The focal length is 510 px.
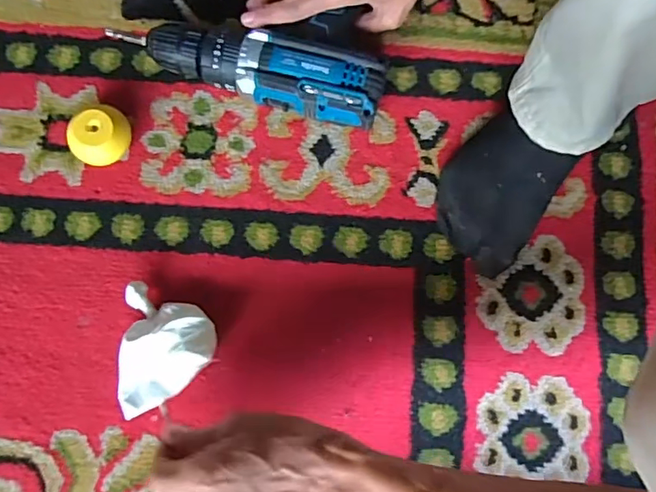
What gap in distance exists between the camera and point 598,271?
1.428 ft

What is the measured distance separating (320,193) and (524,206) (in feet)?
0.54

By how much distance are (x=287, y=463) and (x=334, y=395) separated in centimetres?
9.5

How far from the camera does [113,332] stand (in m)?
0.41

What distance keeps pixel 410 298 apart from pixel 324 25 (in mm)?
232

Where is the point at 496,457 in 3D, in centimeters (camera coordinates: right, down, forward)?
(13.2, 16.6, 40.7)

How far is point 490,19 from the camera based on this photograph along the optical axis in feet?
1.54

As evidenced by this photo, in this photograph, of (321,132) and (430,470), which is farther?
(321,132)

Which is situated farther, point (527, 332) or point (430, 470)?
point (527, 332)

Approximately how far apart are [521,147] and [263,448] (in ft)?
0.95

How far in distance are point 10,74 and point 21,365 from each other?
0.817ft

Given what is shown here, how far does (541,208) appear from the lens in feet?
1.33

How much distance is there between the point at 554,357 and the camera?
16.57 inches

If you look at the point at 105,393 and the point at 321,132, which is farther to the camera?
the point at 321,132

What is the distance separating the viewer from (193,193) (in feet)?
1.41

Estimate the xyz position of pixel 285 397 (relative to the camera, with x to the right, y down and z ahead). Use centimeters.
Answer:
(-3.4, 11.9, 40.3)

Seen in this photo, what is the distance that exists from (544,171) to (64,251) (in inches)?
15.25

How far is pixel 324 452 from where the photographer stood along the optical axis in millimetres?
321

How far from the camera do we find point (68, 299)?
1.351 ft

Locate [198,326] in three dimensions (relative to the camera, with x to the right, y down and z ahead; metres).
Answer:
(-0.100, 0.062, 0.393)

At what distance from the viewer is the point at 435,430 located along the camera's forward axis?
408 mm
